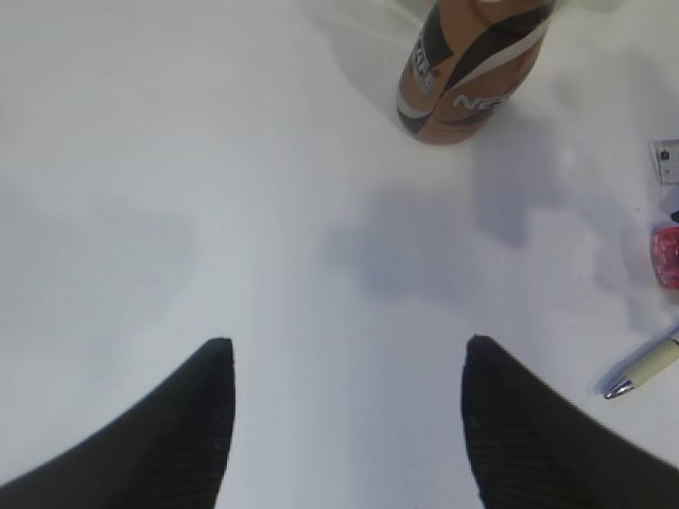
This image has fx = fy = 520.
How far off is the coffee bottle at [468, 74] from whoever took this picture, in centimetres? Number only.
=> 24.6
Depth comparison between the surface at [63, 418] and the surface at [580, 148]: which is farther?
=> surface at [580, 148]
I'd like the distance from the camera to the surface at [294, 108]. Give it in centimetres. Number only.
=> 32.3
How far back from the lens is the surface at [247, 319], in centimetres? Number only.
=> 29.4
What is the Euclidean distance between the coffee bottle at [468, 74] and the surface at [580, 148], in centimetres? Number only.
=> 13.4
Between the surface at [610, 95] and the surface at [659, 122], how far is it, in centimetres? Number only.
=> 3.7
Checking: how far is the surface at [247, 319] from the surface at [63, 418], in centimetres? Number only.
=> 10.5
